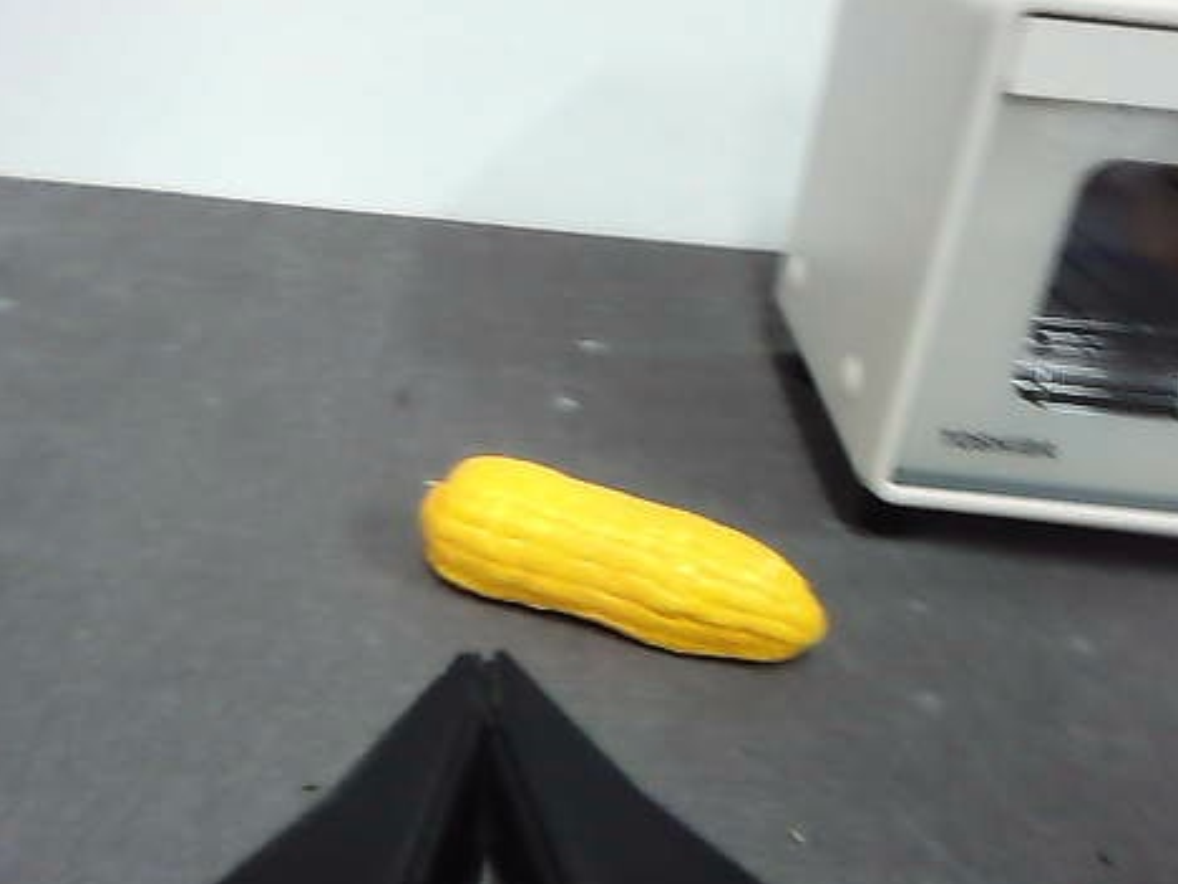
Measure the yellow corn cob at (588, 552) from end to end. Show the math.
Real size ≈ 13.5 cm
Endpoints: (425, 504), (823, 622)
Size in pixels = √((823 − 425)² + (622 − 504)²) = 415 px
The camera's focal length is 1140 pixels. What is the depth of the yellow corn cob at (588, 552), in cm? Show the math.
Distance from the camera = focal length × real size ÷ size in pixels = 1140 × 13.5 ÷ 415 = 37.1 cm
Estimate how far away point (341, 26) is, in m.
0.709
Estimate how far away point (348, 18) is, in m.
0.707
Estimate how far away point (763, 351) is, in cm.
61.1
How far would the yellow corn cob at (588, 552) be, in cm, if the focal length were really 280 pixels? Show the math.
Distance from the camera = focal length × real size ÷ size in pixels = 280 × 13.5 ÷ 415 = 9.1 cm
